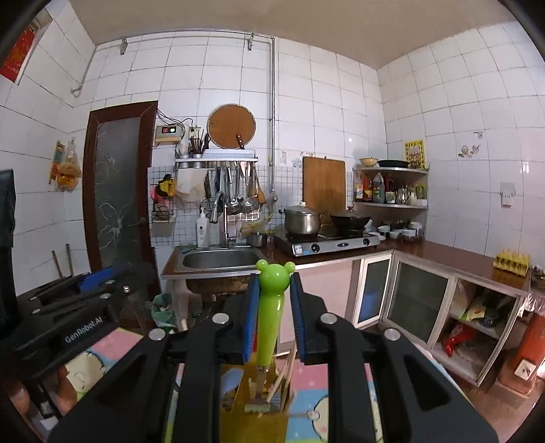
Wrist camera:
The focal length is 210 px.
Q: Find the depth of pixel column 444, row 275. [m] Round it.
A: Around 0.9 m
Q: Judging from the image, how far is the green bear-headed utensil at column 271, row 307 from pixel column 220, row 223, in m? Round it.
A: Around 1.4 m
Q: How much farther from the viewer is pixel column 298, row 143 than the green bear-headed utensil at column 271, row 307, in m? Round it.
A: Around 1.5 m
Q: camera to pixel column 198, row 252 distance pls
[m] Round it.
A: Around 1.3 m
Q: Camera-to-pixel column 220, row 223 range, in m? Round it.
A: Around 1.5 m
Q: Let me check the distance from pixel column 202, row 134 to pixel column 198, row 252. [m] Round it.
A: Around 0.8 m
